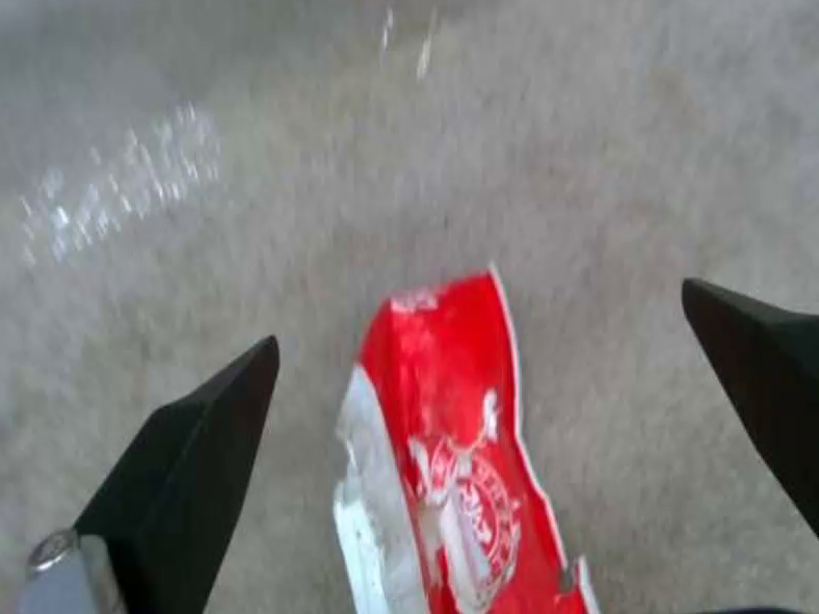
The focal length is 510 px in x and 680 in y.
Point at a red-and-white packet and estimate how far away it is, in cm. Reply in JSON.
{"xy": [442, 508], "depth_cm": 17.0}
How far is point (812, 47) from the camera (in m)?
0.28
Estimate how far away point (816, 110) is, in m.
0.27
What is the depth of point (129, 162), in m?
0.26
